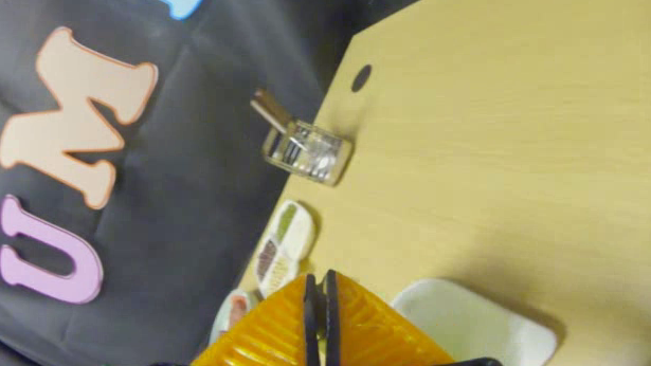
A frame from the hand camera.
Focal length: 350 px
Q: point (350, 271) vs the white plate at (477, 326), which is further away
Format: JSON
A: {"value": "point (350, 271)"}
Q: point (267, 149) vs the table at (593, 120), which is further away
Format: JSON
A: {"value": "point (267, 149)"}
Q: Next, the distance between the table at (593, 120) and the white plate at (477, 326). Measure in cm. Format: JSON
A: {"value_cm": 17.1}
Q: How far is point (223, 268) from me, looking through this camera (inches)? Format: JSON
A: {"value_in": 31.5}
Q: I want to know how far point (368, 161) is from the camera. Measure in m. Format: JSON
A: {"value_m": 0.439}
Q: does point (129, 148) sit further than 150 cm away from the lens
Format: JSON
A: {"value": false}
